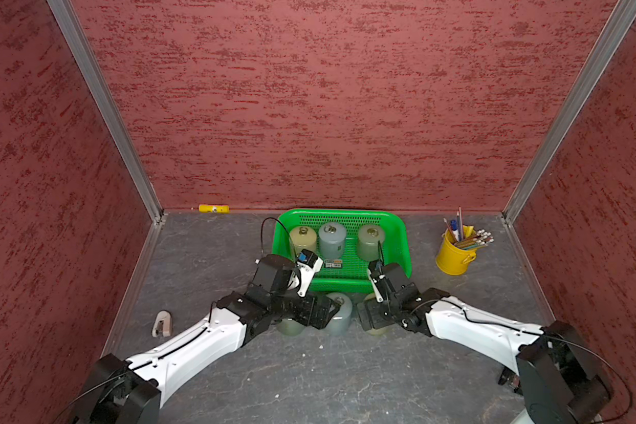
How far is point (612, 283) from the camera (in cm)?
85.1
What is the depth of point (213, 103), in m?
0.97
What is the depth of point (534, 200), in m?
1.15
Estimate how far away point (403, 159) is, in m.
1.11
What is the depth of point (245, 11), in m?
0.80
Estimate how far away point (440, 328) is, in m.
0.62
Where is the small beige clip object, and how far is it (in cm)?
(162, 319), 96.0 cm
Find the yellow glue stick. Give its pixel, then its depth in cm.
(216, 208), 124.7 cm
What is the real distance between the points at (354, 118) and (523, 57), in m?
0.42
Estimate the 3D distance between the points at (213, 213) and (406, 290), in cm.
76.5
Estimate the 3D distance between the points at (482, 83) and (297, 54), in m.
0.47
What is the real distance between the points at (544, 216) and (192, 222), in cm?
108.7
